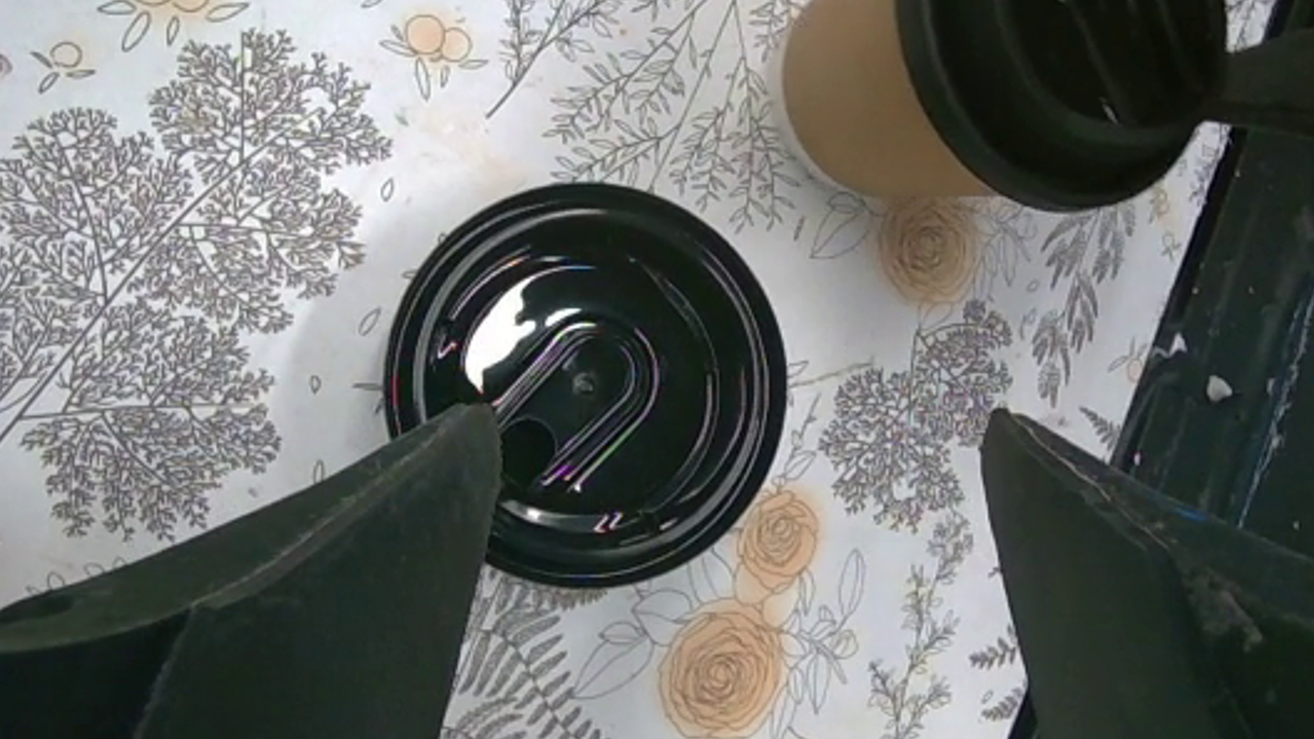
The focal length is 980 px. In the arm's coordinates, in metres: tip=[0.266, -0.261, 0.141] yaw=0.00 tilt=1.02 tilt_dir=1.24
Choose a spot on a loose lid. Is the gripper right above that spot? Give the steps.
Loose lid: at (583, 381)
Where the gripper would land: (569, 413)
Gap right in the picture ≈ 0.003 m
Gap up in the picture ≈ 0.007 m
Picture right, in the arm's axes = (cos(yaw), sin(yaw)) = (cos(0.00), sin(0.00)) = (1.000, 0.000)
Picture up, in the arm's axes = (-sin(yaw), cos(yaw)) = (0.000, 1.000)
Move = gap right · picture right + gap up · picture up = 0.003 · (1.000, 0.000) + 0.007 · (0.000, 1.000) = (0.003, 0.007) m
Goal = tip + move = (0.266, -0.261) + (0.003, 0.007) = (0.269, -0.254) m
Distance to move = √(0.003² + 0.007²) = 0.008 m
Lined up (within 0.02 m)? 0.008 < 0.02, so yes
